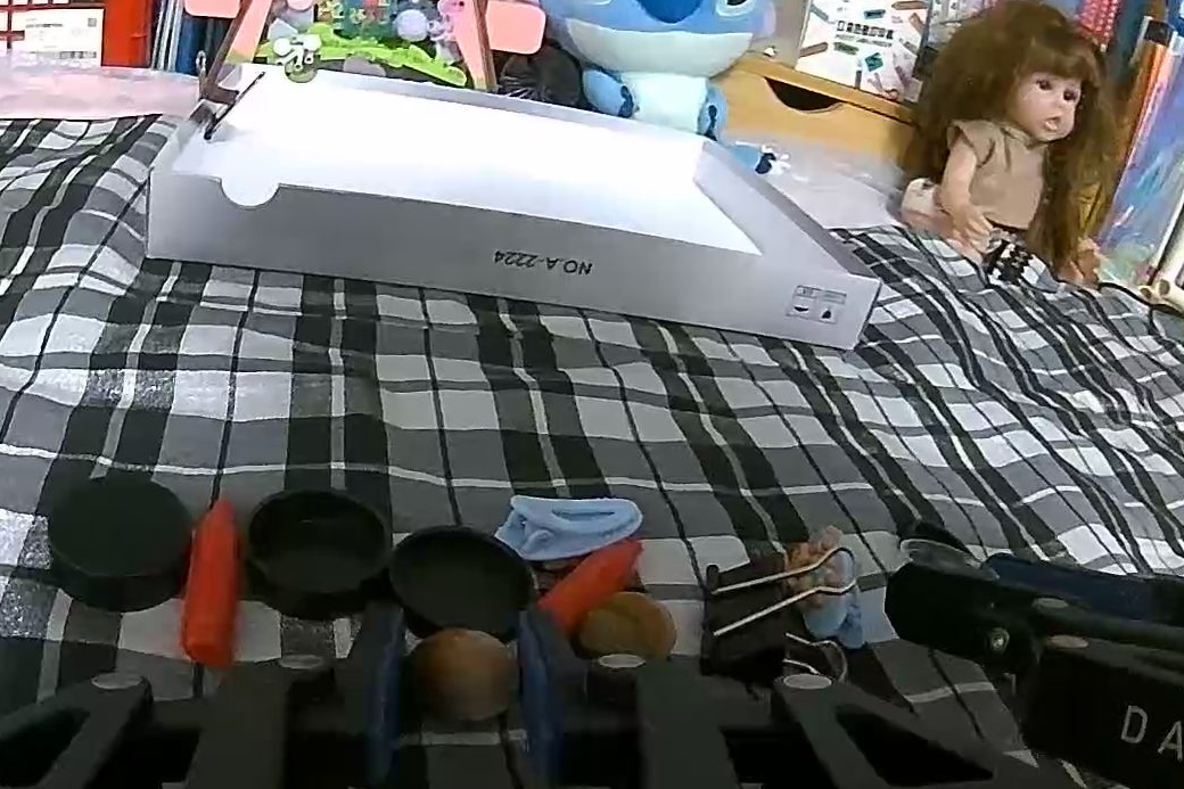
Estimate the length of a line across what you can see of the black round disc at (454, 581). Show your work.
Real size ≈ 3.2 cm
Endpoints: (391, 578), (533, 585)
Apparent size = √((533 − 391)² + (585 − 578)²) = 142 px
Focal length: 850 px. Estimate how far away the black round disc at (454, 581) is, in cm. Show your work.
Distance from the camera = focal length × real size / apparent size = 850 × 3.2 / 142 = 19.2 cm
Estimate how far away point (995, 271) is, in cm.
52.2
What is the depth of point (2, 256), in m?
0.27
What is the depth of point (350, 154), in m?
0.42
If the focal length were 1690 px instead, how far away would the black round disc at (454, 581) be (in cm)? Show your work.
Distance from the camera = focal length × real size / apparent size = 1690 × 3.2 / 142 = 38.1 cm
